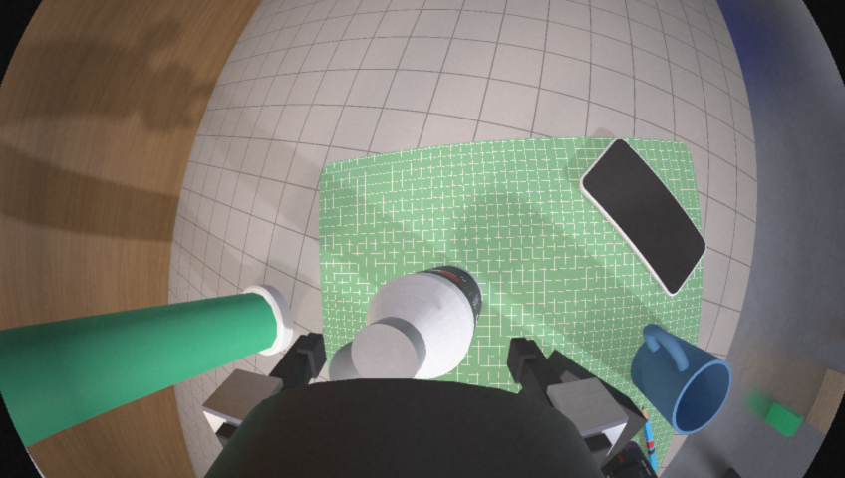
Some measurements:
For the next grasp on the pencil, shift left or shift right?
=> right
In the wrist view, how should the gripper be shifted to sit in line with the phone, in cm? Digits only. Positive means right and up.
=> (20, 5)
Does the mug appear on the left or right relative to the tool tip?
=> right
